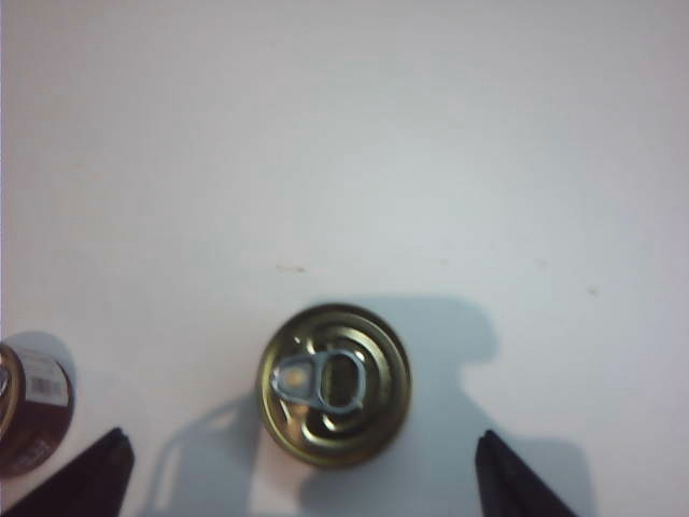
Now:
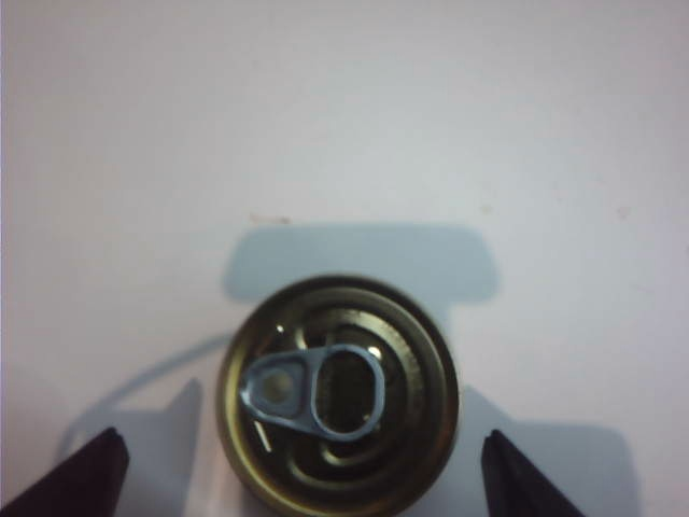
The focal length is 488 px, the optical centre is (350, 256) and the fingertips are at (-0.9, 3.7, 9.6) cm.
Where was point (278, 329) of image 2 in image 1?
[295, 339]
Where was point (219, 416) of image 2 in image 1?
[257, 396]
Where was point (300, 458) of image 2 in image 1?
[310, 425]
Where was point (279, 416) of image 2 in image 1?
[296, 397]
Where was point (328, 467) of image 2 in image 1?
[328, 431]
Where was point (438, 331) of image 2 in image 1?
[400, 342]
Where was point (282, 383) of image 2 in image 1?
[298, 376]
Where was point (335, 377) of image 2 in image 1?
[333, 372]
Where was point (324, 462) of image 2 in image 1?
[325, 428]
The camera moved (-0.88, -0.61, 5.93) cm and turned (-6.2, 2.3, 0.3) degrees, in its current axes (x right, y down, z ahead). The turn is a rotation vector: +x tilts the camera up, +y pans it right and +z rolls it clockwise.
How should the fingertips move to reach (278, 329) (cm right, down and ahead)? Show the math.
Same point in image 1: (295, 339)
Lens distortion: small
Corrected for the turn = (295, 339) rotated by (6.2, -2.3, -0.3) degrees = (276, 286)
Shift in y = 286 − 329 = -43 px
Pixels from centre = 286 − 256 = 30 px
Depth = (focal length × move down − pixels from centre × move ahead) / shift = (488 × (-0.61) − 30 × 5.93) / (-43) = (-297.68 − 177.9) / (-43) = -475.58 / (-43) = 11.1 cm
Right of the camera = (x − centre x) × depth / focal length = (278 − 350) × 11.1 / 488 = -1.6 cm
Down from the camera = (y − centre y) × depth / focal length = (329 − 256) × 11.1 / 488 = 1.7 cm
Offset = (right, down, depth) − fingertips = (-1.6, 1.7, 11.1) − (-0.9, 3.7, 9.6) = (-0.7, -2.0, 1.5) cm
Between the fingers? no
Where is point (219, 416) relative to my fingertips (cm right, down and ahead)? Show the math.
Same point in image 1: (257, 396)
Lens distortion: small
Corrected for the turn = (257, 396) rotated by (6.2, -2.3, -0.3) degrees = (240, 342)
Shift in y = 342 − 416 = -74 px
Pixels from centre = 342 − 256 = 86 px
Depth = (focal length × move down − pixels from centre × move ahead) / shift = (488 × (-0.61) − 86 × 5.93) / (-74) = (-297.68 − 509.98) / (-74) = -807.66 / (-74) = 10.9 cm
Right of the camera = (x − centre x) × depth / focal length = (219 − 350) × 10.9 / 488 = -2.9 cm
Down from the camera = (y − centre y) × depth / focal length = (416 − 256) × 10.9 / 488 = 3.6 cm
Offset = (right, down, depth) − fingertips = (-2.9, 3.6, 10.9) − (-0.9, 3.7, 9.6) = (-2.0, -0.1, 1.3) cm
Between the fingers? maybe
